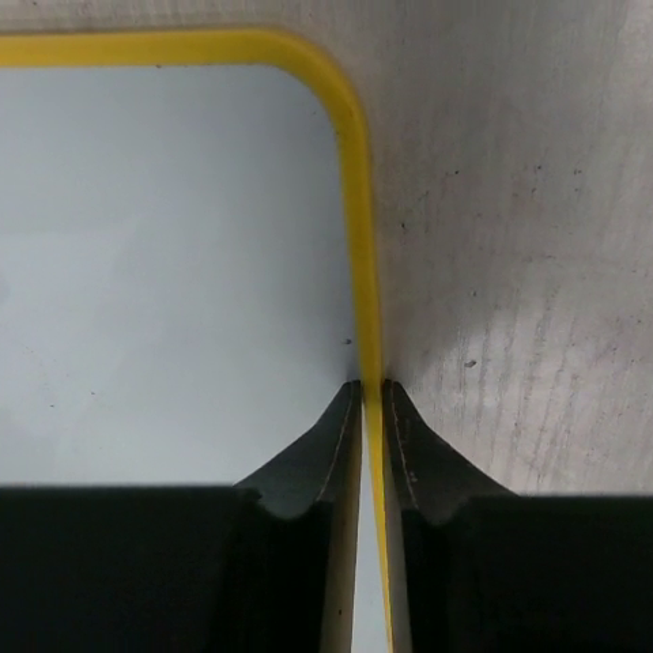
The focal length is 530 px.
fingertip distance (the whiteboard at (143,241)) (inches): 2.9
